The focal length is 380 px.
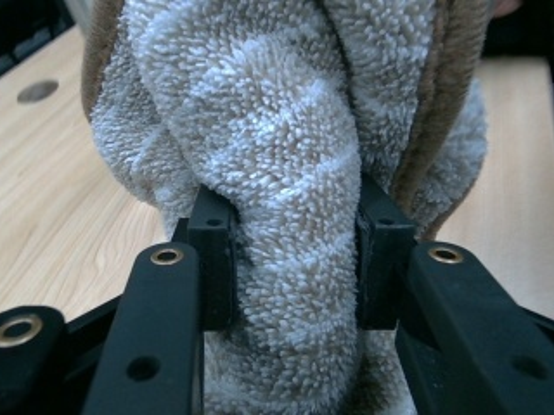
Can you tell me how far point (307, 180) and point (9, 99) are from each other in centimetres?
48.3

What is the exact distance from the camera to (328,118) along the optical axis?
0.08m

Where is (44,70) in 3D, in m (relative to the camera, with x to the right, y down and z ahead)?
(-0.297, -0.176, 0.461)

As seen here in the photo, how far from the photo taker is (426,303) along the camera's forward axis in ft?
0.23

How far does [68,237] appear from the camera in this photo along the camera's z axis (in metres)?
0.27

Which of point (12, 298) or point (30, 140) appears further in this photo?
point (30, 140)

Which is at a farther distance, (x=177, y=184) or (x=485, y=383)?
(x=177, y=184)

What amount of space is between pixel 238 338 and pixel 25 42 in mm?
2517

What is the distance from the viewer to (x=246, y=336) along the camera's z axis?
0.278ft

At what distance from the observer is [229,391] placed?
8.9cm

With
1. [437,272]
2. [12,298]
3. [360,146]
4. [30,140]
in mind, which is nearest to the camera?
[437,272]

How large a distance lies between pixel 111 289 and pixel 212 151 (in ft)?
0.63

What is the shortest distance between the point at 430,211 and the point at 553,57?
33.6 centimetres

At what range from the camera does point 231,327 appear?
0.09 metres

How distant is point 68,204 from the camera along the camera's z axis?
11.57 inches

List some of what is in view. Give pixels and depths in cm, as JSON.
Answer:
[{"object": "fluffy striped towel", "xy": [281, 173], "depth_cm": 8.1}]

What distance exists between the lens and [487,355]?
54 millimetres

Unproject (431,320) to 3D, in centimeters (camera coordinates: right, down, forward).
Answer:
(2.7, 2.0, 6.8)
